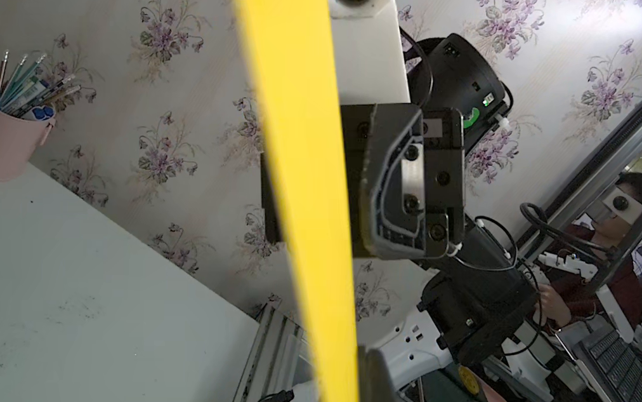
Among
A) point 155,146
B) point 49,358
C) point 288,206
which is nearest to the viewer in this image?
point 288,206

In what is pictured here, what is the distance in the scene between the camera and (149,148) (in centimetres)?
81.1

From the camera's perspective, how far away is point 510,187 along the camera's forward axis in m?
0.747

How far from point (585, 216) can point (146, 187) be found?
798 mm

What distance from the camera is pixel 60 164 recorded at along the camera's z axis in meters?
0.840

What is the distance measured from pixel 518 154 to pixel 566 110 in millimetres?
106

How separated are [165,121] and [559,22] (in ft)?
2.298

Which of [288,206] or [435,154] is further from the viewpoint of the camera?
[435,154]

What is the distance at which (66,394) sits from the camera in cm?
57.9

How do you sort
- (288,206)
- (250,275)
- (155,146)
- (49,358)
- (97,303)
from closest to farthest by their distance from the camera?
(288,206)
(49,358)
(97,303)
(155,146)
(250,275)

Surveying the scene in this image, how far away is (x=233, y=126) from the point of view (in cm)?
77.8

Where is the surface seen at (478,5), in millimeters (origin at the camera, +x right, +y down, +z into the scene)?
(257, -299, 641)

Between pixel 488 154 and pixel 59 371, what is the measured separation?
0.683m

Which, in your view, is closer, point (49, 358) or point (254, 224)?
point (49, 358)

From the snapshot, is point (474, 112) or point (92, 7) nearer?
point (474, 112)

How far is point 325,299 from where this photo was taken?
0.065 m

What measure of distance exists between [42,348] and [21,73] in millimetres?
393

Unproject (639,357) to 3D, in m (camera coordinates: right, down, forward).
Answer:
(0.590, 0.267, 0.790)

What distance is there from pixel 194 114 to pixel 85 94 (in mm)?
195

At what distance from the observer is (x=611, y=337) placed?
2.506 ft

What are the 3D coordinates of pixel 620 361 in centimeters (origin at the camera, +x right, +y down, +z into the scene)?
(49.2, 24.2, 70.4)

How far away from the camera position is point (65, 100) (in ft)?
2.602

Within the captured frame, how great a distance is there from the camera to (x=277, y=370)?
798 mm
